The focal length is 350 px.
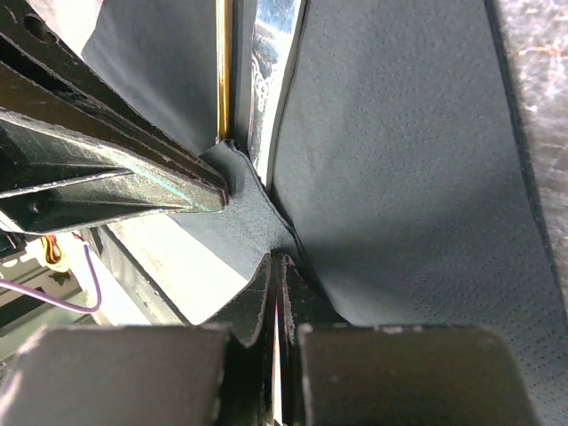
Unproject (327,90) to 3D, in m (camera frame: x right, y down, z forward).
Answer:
(0.013, -0.035, 0.097)

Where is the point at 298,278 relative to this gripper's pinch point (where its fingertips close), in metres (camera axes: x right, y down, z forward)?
(0.007, 0.000, -0.035)

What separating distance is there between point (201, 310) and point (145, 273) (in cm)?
11.8

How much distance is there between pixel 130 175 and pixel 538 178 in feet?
0.39

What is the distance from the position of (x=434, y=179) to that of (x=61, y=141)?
0.11 metres

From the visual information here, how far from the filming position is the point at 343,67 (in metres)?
0.09

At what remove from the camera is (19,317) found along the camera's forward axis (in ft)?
10.66

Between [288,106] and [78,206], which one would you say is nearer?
[288,106]

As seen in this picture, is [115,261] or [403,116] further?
[115,261]

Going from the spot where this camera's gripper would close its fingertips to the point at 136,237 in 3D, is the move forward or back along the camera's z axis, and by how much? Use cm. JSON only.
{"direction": "forward", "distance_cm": 17.0}

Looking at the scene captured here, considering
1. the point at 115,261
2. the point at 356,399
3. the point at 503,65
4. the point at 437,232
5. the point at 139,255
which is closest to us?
the point at 356,399

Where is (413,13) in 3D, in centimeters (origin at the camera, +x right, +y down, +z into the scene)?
(2.7, -4.2, 7.2)

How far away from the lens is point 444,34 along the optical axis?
0.230 ft

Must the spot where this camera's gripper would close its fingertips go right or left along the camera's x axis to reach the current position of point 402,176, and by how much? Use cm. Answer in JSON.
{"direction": "right", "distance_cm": 3.4}

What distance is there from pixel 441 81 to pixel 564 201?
35 millimetres

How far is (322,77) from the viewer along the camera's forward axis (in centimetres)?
9.6

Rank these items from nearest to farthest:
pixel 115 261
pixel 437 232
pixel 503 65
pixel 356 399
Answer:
pixel 356 399, pixel 503 65, pixel 437 232, pixel 115 261

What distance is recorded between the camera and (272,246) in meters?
0.15

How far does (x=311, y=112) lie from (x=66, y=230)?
0.11m

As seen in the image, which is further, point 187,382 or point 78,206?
point 78,206

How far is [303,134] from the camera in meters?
0.11

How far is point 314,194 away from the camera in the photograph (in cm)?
12.1

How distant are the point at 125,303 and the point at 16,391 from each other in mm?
562

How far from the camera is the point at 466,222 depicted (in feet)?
0.28

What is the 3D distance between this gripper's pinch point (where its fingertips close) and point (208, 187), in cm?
4.4

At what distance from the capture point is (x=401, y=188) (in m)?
0.10

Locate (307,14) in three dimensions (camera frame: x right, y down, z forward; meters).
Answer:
(0.007, -0.052, 0.090)
